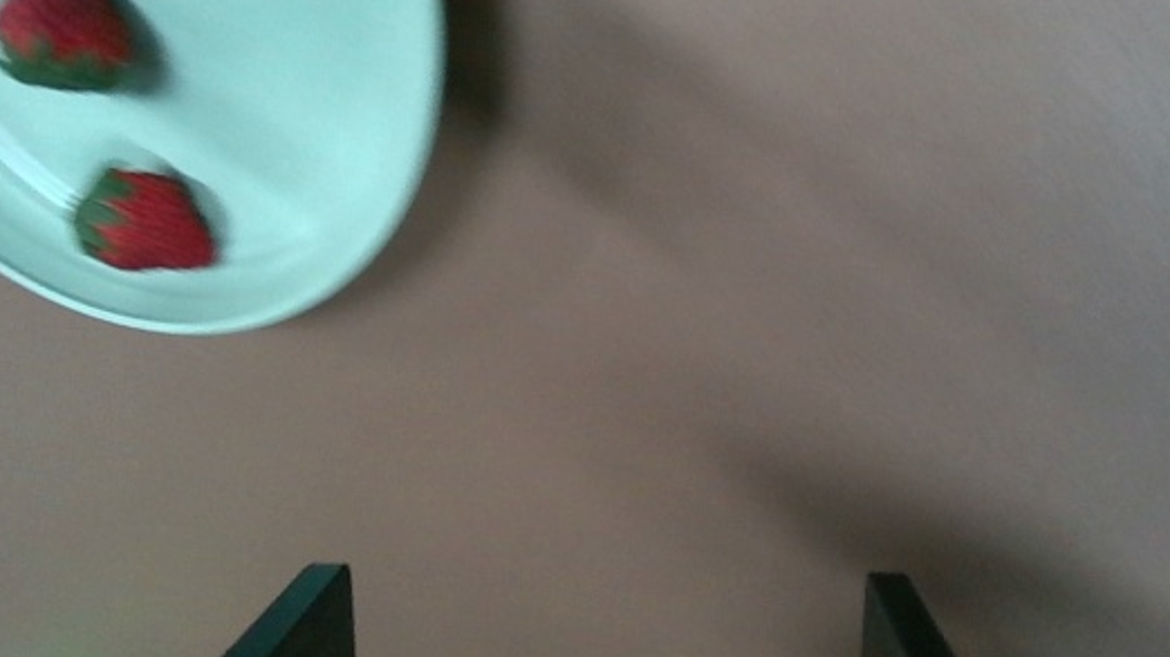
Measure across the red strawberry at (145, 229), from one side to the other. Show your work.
Actual size ≈ 2.8 cm
Edge pixels: (145, 173), (145, 267)
Size in pixels = 267 - 173 = 94 px
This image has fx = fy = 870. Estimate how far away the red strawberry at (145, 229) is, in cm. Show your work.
Distance from the camera = focal length × actual size / size in pixels = 870 × 2.8 / 94 = 25.9 cm
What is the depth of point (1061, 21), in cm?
21.3
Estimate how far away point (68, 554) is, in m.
0.36
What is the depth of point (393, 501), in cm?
31.5
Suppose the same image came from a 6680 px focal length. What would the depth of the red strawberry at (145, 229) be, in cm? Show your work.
Distance from the camera = focal length × actual size / size in pixels = 6680 × 2.8 / 94 = 199.0 cm
